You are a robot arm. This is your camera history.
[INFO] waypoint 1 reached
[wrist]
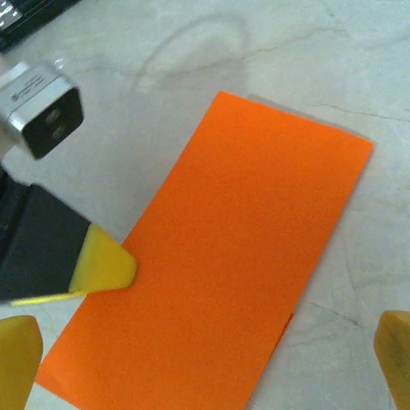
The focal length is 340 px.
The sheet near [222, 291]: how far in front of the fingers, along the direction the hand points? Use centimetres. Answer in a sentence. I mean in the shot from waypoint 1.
The remaining forward travel before the fingers are even with the sheet near [222, 291] is 8.1cm.
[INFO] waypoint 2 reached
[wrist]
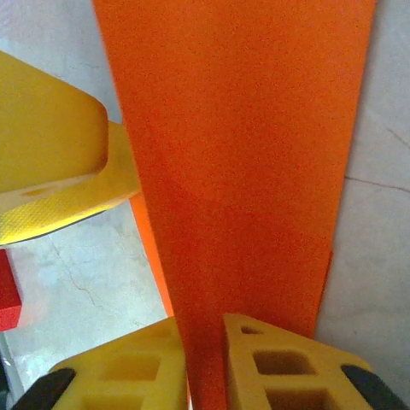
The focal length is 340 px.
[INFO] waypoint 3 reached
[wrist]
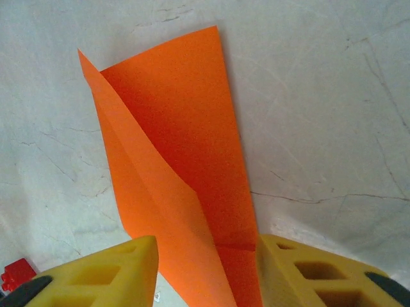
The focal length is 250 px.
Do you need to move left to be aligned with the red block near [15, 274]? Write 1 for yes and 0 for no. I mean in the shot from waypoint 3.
1
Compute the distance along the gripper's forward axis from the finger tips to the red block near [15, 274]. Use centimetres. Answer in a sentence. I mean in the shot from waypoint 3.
Along the tool axis, the red block near [15, 274] sits beyond the tool tip by 11.7cm.
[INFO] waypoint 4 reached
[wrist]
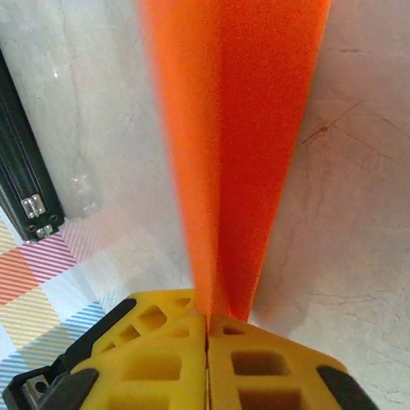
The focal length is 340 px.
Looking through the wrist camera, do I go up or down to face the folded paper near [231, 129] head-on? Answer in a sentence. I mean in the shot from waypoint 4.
To point straight at the folded paper near [231, 129], the robot's hand shifts in its camera picture up.
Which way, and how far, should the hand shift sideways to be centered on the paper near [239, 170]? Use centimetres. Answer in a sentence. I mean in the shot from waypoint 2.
Seen from the wrist camera, the paper near [239, 170] is offset from the fingertips by 0.9cm to the right.
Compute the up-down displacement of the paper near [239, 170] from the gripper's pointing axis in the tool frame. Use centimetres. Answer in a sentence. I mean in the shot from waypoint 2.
The vertical component of the paper near [239, 170]'s offset from the gripper axis, in the wrist image, is 4.1cm up.
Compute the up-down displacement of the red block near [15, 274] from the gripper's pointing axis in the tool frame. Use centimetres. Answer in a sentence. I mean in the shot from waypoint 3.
Looking through the wrist camera, the vertical separation between the gripper's forward line and the red block near [15, 274] is 16.5cm down.
